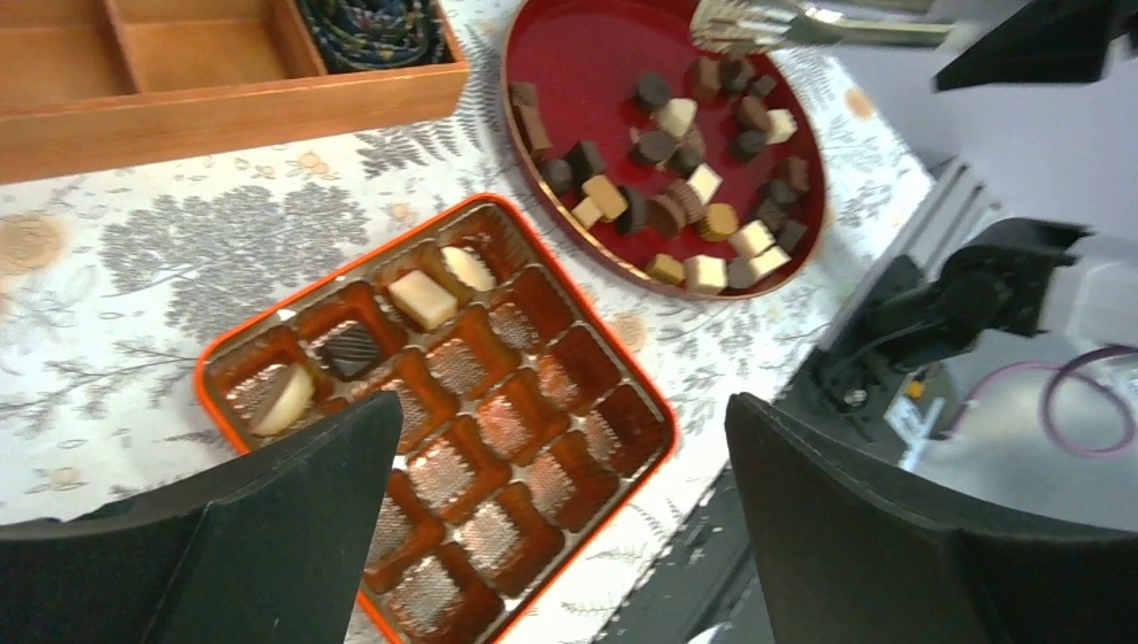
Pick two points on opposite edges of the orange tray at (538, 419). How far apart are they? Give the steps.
True span: about 18.3 cm
Opposite edges: (333, 273), (562, 568)
Apparent span = sqrt((562 - 333)^2 + (568 - 273)^2) = 373 px
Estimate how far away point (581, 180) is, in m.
0.408
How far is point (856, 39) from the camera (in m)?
0.327
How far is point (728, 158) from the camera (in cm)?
50.1
